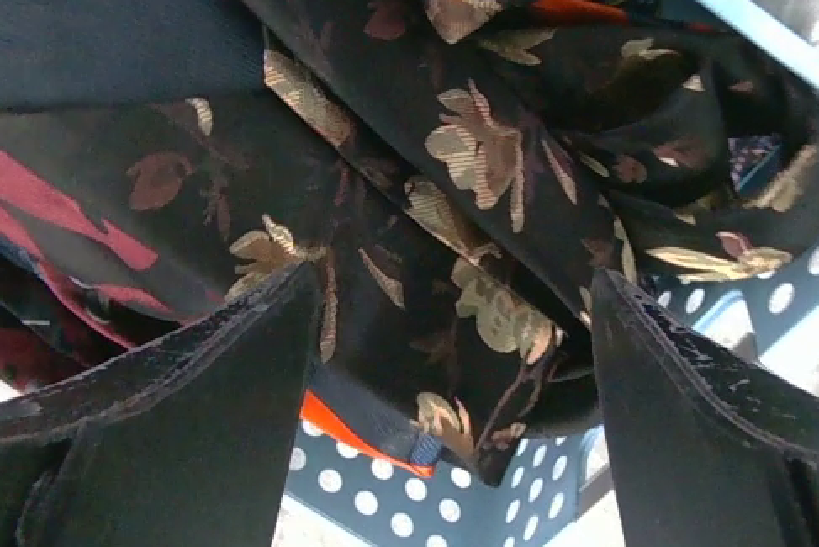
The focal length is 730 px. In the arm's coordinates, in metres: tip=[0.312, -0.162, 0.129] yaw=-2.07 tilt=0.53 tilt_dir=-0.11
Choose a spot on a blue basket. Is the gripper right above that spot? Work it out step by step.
Blue basket: at (456, 529)
Going straight down, the gripper lands at: (477, 237)
Offset right in the picture ≈ -0.016 m
Offset up in the picture ≈ -0.140 m
Picture right, in the arm's axes = (cos(yaw), sin(yaw)) = (cos(-2.07), sin(-2.07)) = (-0.479, -0.878)
Picture up, in the arm's axes = (-sin(yaw), cos(yaw)) = (0.878, -0.479)
Move = offset right × picture right + offset up × picture up = -0.016 × (-0.479, -0.878) + (-0.140) × (0.878, -0.479) = (-0.115, 0.081) m
New position = tip + move = (0.312, -0.162) + (-0.115, 0.081) = (0.197, -0.081) m
Distance to move = √((-0.115)² + 0.081²) = 0.141 m
Lined up (within 0.02 m)? 0.141 ≥ 0.02, so no
